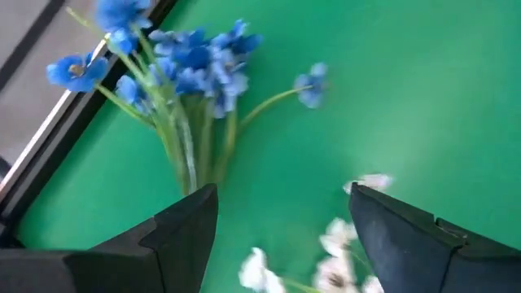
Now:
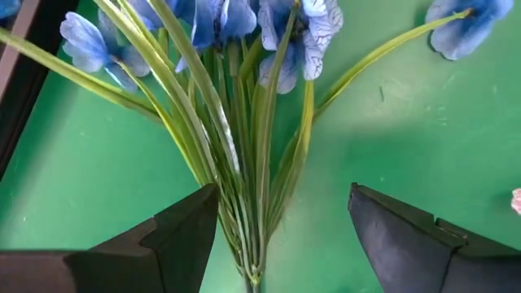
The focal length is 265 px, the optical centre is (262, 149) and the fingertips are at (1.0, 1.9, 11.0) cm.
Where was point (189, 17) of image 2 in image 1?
[175, 80]
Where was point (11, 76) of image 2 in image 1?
[86, 105]
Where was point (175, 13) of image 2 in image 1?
[170, 78]
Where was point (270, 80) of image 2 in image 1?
[210, 111]
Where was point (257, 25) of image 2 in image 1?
[205, 86]
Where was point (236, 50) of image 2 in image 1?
[196, 96]
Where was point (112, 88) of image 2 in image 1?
[136, 113]
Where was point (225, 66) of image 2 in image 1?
[191, 103]
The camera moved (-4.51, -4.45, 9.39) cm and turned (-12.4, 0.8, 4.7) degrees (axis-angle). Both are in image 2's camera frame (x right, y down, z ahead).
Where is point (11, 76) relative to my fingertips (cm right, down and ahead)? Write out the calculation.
Same point in image 1: (86, 105)
Lens distortion: small
Without the rotation = (86, 105) rotated by (12.4, -0.8, -4.7) degrees = (65, 58)
Parallax in x = 65 - 11 = 54 px
Pixels from centre = 65 - 262 = -197 px
Depth = (focal length * move right - pixels from centre * move ahead) / parallax = (265 * (-4.51) - (-197) * 9.39) / 54 = (-1195.15 - (-1849.83)) / 54 = 654.68 / 54 = 12.1 cm
Right of the camera = (x - centre x) * depth / focal length = (11 - 262) * 12.1 / 265 = -11.5 cm
Down from the camera = (y - centre y) * depth / focal length = (76 - 149) * 12.1 / 265 = -3.3 cm
From the fingertips = (right, down, depth) - fingertips = (-11.5, -3.3, 12.1) - (1.0, 1.9, 11.0) = (-12.5, -5.2, 1.1) cm
If I closed now, would that point be between the fingertips? no
